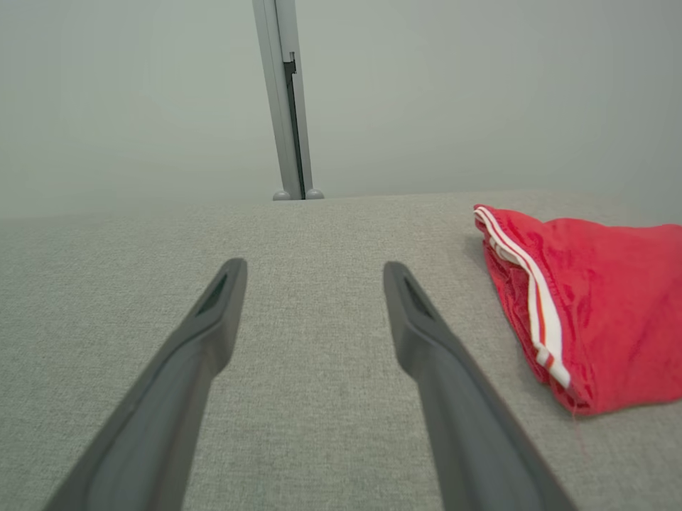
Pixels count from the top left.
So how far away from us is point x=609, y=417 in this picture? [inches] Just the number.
8
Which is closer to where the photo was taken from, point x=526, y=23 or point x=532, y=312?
point x=532, y=312
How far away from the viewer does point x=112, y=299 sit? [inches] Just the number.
11
